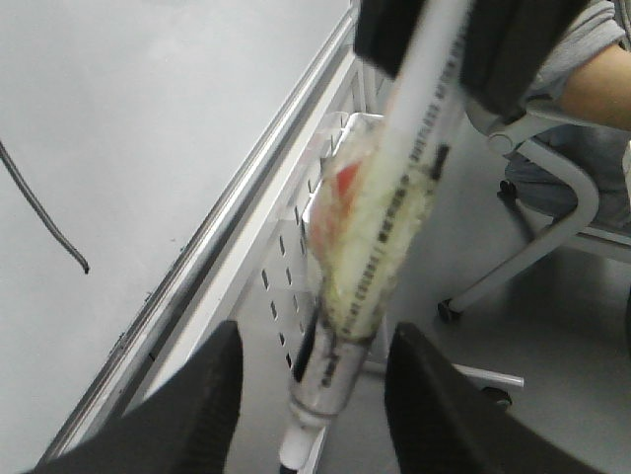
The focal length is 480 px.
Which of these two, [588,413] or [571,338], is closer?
[588,413]

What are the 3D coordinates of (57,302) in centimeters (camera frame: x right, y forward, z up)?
(-10.3, 19.6, -3.4)

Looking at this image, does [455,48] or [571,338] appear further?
[571,338]

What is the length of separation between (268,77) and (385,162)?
0.285 meters

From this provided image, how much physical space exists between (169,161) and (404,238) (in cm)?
18.5

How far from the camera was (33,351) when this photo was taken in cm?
18.7

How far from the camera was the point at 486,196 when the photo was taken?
151.2 cm

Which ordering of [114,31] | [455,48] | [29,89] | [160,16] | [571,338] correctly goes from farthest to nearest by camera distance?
[571,338], [160,16], [114,31], [29,89], [455,48]

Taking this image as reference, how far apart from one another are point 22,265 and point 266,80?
0.741 feet

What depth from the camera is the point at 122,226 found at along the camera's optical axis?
226 mm

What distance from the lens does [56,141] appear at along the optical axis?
0.613 ft

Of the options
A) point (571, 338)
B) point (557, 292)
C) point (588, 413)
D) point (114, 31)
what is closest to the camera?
point (114, 31)

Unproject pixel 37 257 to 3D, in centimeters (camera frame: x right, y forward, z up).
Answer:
(-10.5, 18.5, -1.5)

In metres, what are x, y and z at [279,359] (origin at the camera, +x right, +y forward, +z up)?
(-0.035, 0.469, -0.137)

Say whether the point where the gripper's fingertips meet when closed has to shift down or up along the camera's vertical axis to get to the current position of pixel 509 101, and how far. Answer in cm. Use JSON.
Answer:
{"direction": "up", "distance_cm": 5.5}

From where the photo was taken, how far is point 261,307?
41.1 cm

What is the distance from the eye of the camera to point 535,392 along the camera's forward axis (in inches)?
41.91

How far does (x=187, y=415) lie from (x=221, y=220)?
0.237 meters

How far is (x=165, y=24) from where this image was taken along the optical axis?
0.787 feet

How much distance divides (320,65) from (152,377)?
0.310 m

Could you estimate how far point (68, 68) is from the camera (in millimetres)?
189

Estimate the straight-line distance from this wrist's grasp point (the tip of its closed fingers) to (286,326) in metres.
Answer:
0.368

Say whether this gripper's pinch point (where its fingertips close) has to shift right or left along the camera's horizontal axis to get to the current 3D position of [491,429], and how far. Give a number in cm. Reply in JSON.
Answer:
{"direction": "right", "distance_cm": 2.6}

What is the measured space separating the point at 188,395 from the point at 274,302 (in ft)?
1.187

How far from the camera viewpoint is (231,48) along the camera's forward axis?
0.305 meters

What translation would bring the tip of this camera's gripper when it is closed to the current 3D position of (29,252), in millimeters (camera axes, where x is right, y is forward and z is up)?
(-105, 65, 20)

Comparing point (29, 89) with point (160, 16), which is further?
point (160, 16)
